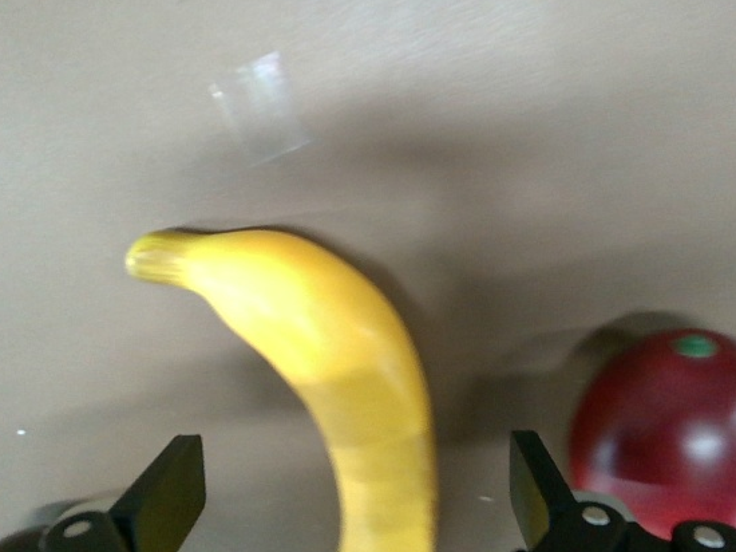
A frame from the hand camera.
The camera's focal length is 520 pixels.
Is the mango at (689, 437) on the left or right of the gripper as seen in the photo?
Right.
